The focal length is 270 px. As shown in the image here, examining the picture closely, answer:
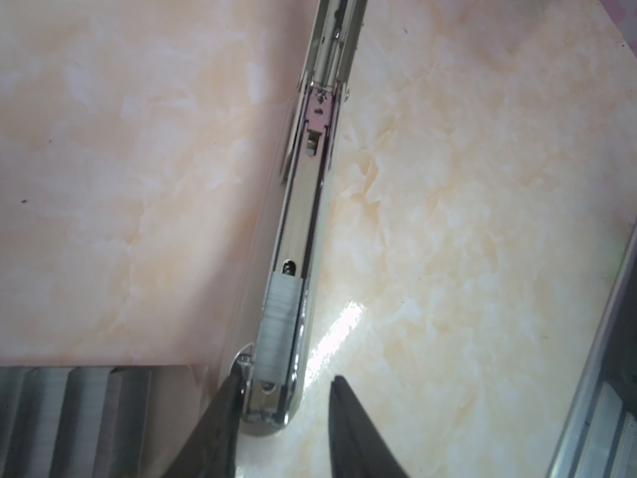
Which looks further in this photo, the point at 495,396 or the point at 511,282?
the point at 511,282

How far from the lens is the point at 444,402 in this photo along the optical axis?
0.16m

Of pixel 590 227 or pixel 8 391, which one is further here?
pixel 590 227

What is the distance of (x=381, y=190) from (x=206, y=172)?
0.10 m

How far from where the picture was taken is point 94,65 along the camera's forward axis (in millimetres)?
111

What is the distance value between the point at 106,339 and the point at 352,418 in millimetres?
96

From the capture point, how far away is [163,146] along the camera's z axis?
11.9cm

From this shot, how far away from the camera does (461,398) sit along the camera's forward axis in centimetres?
16.8

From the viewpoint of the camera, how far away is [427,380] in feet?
0.52

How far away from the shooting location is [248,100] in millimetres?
142

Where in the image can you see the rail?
(305, 207)

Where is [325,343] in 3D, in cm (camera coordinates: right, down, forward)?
(0.2, 4.9, 13.7)

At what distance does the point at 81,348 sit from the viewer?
93 millimetres

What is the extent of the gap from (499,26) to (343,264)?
0.26 m

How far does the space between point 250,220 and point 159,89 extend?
0.245 ft

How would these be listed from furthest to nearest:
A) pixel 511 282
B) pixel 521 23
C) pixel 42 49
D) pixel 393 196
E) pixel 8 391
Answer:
1. pixel 521 23
2. pixel 511 282
3. pixel 393 196
4. pixel 42 49
5. pixel 8 391

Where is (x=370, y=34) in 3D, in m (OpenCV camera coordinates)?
(0.034, -0.132, 0.190)

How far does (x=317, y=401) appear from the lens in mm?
130
